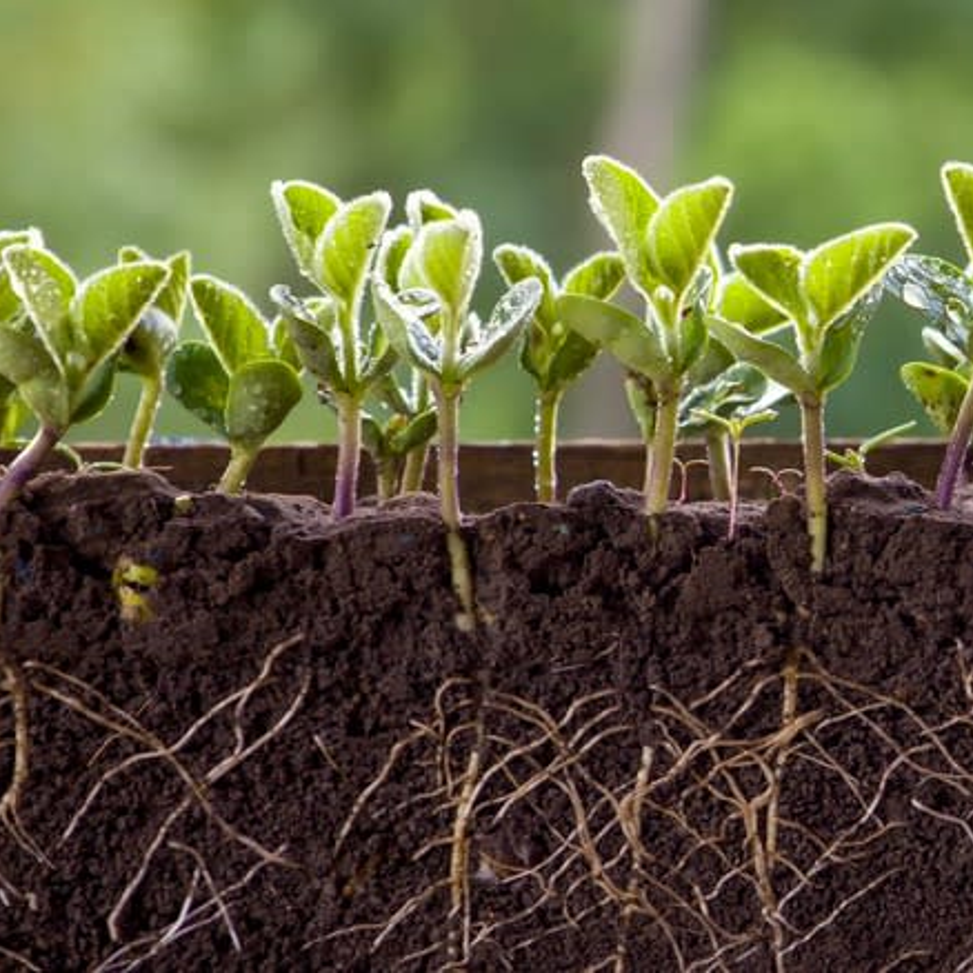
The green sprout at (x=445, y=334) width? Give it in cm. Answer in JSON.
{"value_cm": 2.0}

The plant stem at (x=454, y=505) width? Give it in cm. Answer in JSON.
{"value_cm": 0.3}

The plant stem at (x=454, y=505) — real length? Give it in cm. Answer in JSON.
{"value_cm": 3.7}

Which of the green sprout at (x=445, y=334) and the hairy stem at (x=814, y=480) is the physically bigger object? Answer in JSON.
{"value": "green sprout"}

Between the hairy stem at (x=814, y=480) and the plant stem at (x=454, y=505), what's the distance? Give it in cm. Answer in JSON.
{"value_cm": 5.4}

